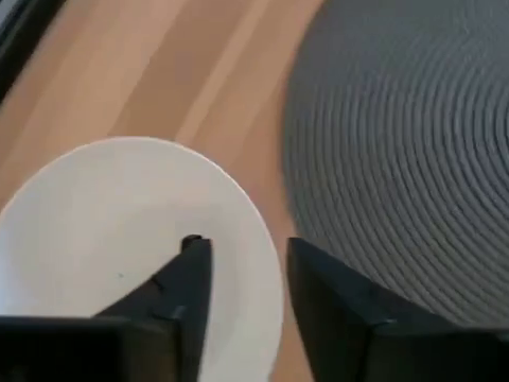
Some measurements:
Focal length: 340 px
### I need to line up with the white bowl at (125, 255). How far sideways? A rough figure will do.
Just about 60 mm to the left.

### Where is the white bowl at (125, 255) vertically relative to where my hand is pointing, in the wrist camera image? A rough figure will do.
Just 45 mm down.

### In the direction the gripper is pointing, how far off is the white bowl at (125, 255)? A rough figure will do.
I'd say 77 mm.

